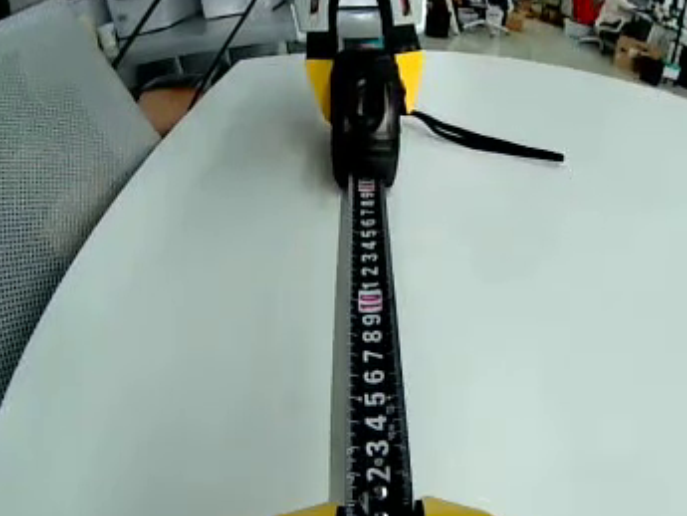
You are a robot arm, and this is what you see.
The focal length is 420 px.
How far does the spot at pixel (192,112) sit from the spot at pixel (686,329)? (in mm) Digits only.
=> 482
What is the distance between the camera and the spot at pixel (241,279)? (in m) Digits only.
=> 0.224
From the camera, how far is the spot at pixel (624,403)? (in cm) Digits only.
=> 15.3
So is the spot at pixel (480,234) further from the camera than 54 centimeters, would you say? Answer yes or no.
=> No.
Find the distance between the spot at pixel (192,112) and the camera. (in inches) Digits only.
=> 16.8
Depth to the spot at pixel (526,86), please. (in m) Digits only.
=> 0.464
